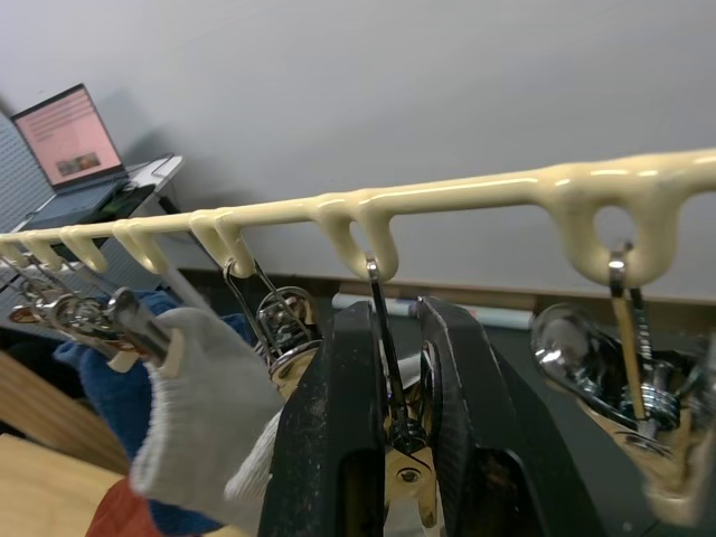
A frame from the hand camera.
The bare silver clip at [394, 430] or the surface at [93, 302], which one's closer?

The bare silver clip at [394, 430] is nearer the lens.

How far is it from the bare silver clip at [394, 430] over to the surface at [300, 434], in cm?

I'd say 3.0cm.

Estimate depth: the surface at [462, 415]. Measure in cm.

6.4cm from the camera.

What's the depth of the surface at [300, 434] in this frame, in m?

Its depth is about 0.063m.

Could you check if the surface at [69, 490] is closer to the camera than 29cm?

no

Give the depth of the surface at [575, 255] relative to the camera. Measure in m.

0.083m.

